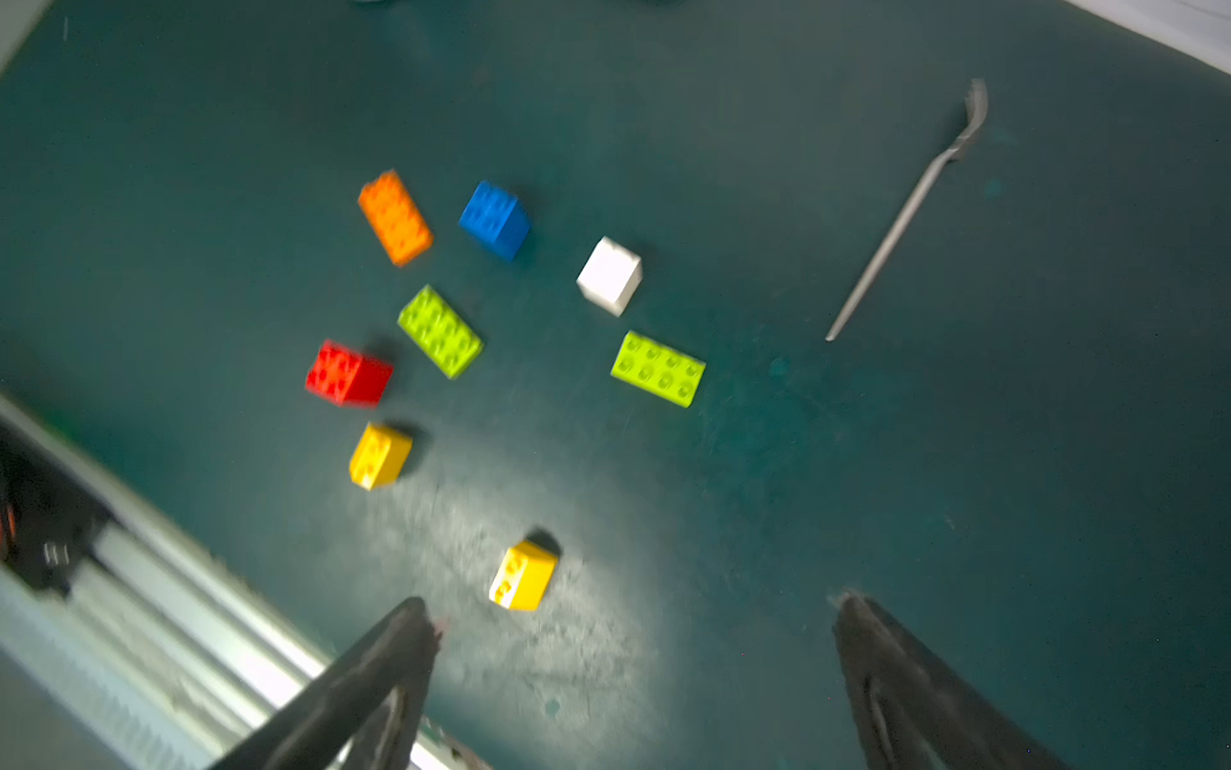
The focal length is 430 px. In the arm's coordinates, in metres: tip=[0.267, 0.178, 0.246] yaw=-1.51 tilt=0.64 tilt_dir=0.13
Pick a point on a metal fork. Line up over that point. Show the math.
Metal fork: at (912, 201)
Spot straight below the gripper: (641, 512)
Offset right in the picture ≈ 0.216 m
Offset up in the picture ≈ 0.225 m
Picture right, in the arm's axes = (cos(yaw), sin(yaw)) = (cos(-1.51), sin(-1.51)) = (0.061, -0.998)
Picture up, in the arm's axes = (-sin(yaw), cos(yaw)) = (0.998, 0.061)
Move = offset right × picture right + offset up × picture up = 0.216 × (0.061, -0.998) + 0.225 × (0.998, 0.061) = (0.238, -0.202) m
New position = tip + move = (0.267, 0.178) + (0.238, -0.202) = (0.505, -0.024) m
Distance to move = √(0.238² + (-0.202)²) = 0.312 m
Lined up before moving (within 0.02 m)? 0.312 ≥ 0.02, so no
